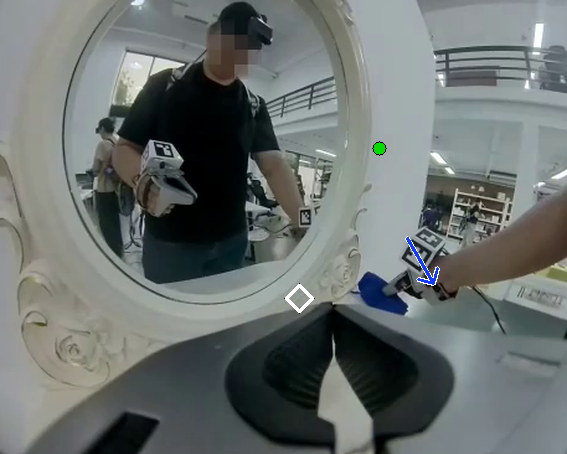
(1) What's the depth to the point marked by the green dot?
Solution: Approximately 41.1 cm.
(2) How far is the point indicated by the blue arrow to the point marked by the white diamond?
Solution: Approximately 28.4 cm.
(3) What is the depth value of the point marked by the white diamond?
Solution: Approximately 38.0 cm.
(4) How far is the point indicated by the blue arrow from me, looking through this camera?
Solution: Approximately 30.2 cm.
